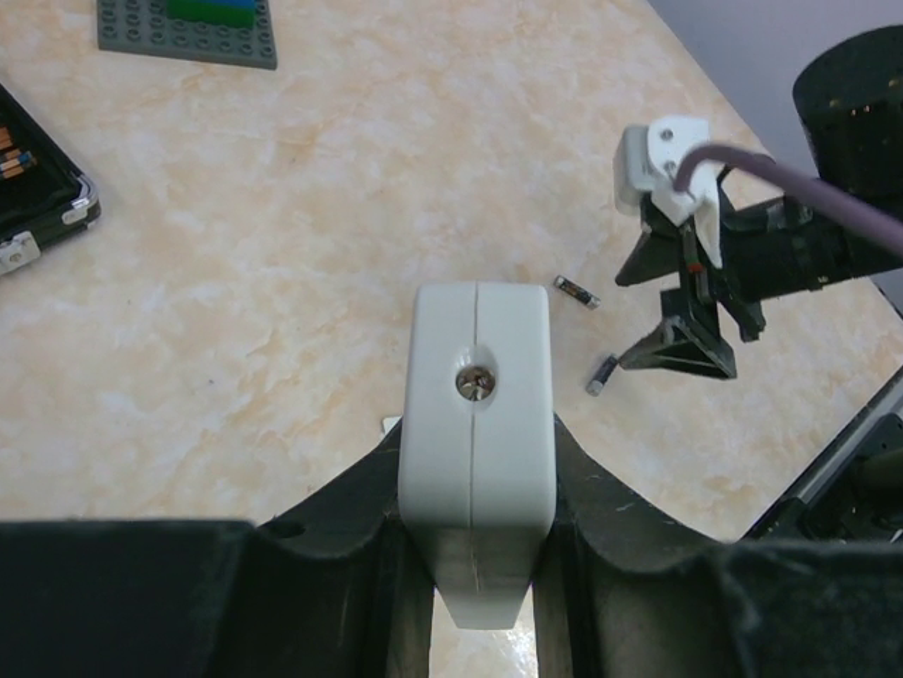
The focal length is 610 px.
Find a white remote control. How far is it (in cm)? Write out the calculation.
Position in the image: (476, 410)
Edges: (400, 455), (555, 455)
Apparent span = 555 - 400 = 155 px
Real span: about 2.0 cm
Distance from the camera = focal length * real span / apparent span = 610 * 2.0 / 155 = 7.9 cm
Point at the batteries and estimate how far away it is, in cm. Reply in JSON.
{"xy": [576, 293], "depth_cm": 52.3}
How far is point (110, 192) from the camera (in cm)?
41.0
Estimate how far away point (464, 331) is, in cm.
8.5
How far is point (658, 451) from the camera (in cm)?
49.2
